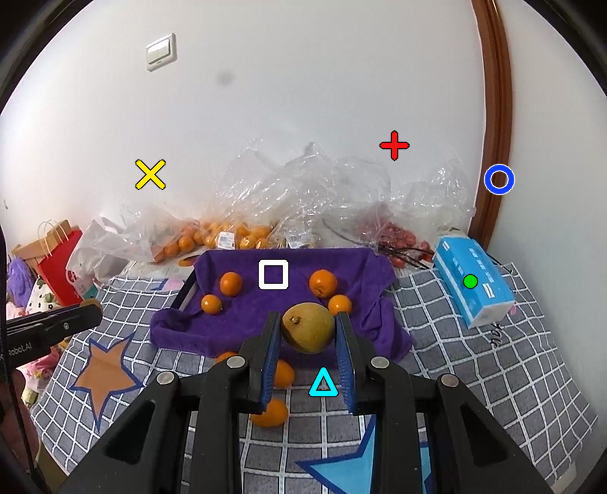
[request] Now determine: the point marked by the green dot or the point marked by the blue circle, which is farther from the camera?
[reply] the point marked by the blue circle
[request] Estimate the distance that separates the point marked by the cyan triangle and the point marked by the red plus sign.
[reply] approximately 18.9in
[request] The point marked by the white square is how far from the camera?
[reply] approximately 16.6in
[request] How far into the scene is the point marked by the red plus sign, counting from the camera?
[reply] approximately 17.8in
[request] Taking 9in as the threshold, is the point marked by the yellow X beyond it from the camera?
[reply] yes
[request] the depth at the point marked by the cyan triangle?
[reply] approximately 10.2in
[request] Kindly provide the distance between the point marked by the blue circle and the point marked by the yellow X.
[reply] approximately 35.8in
